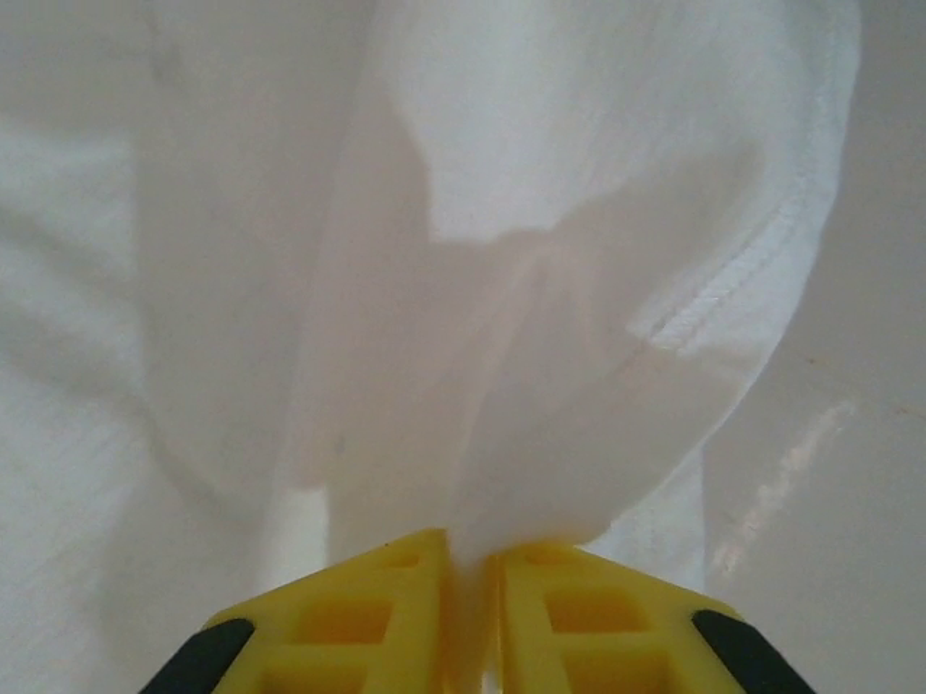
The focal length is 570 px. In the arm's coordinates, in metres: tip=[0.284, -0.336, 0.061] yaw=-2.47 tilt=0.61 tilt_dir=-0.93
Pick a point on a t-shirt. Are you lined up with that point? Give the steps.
T-shirt: at (579, 288)
Going straight down, the gripper lands at: (473, 557)
Offset right in the image: about 0.026 m
Offset up in the image: about 0.053 m
Image right, in the arm's axes = (cos(yaw), sin(yaw)) = (cos(-2.47), sin(-2.47)) = (-0.783, -0.622)
Image up, in the arm's axes = (-sin(yaw), cos(yaw)) = (0.622, -0.783)
Move = offset right * image right + offset up * image up = 0.026 * (-0.783, -0.622) + 0.053 * (0.622, -0.783) = (0.013, -0.058) m
New position = tip + move = (0.284, -0.336) + (0.013, -0.058) = (0.297, -0.394) m
Length of the move = sqrt(0.013^2 + (-0.058)^2) = 0.059 m
Lined up (within 0.02 m)? 0.059 >= 0.02, so no
